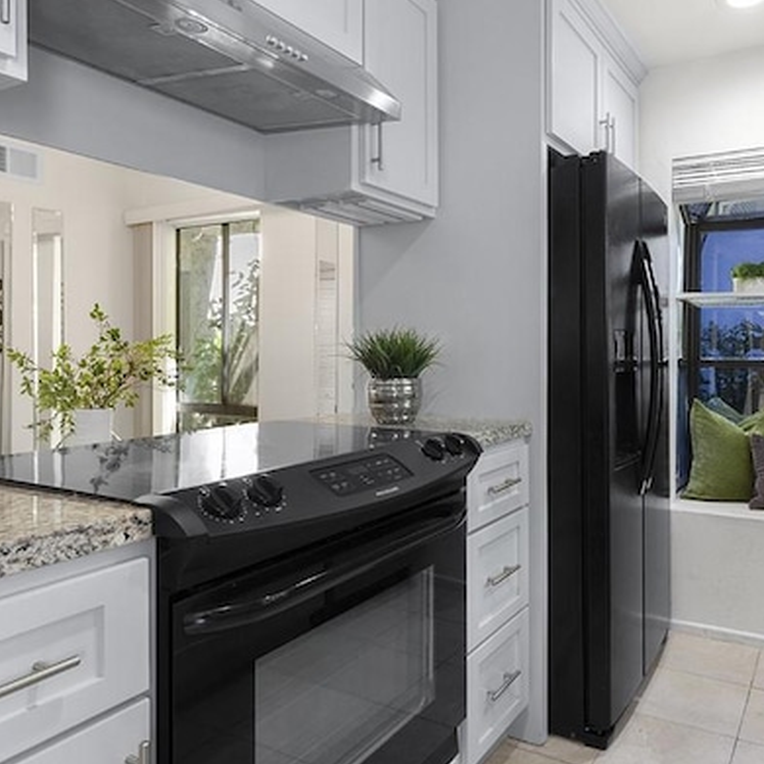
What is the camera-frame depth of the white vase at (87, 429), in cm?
176.4
